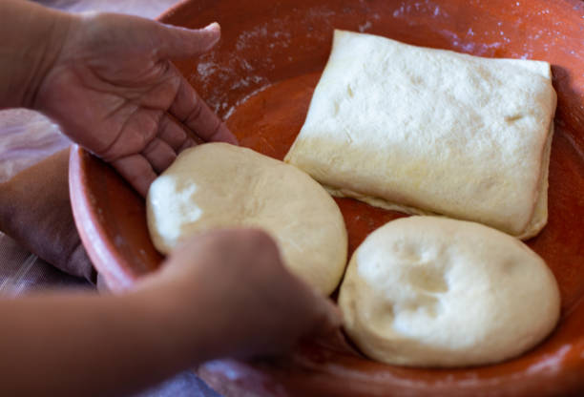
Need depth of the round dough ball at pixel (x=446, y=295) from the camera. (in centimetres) 51.7cm.
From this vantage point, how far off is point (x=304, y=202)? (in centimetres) 58.2cm.
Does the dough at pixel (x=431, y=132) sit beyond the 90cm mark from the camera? No.
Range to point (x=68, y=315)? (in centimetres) 37.7cm.
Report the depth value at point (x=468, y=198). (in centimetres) 59.3cm.
